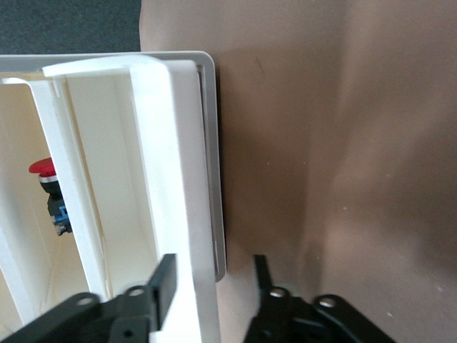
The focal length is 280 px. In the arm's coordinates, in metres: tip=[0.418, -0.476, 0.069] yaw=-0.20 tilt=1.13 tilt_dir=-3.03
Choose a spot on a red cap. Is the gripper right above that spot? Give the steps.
Red cap: pixel (43, 168)
Where the gripper would land: (312, 243)
Gap right in the image ≈ -0.188 m
Gap up in the image ≈ 0.027 m
Image right, in the arm's axes = (cos(yaw), sin(yaw)) = (cos(-0.20), sin(-0.20)) = (0.980, -0.199)
Image up, in the arm's axes = (-sin(yaw), cos(yaw)) = (0.199, 0.980)
Move = gap right × image right + gap up × image up = -0.188 × (0.980, -0.199) + 0.027 × (0.199, 0.980) = (-0.179, 0.064) m
Target = tip + move = (0.418, -0.476) + (-0.179, 0.064) = (0.239, -0.412) m
Length of the move = √((-0.179)² + 0.064²) = 0.190 m
Lined up (within 0.02 m)? 0.190 ≥ 0.02, so no
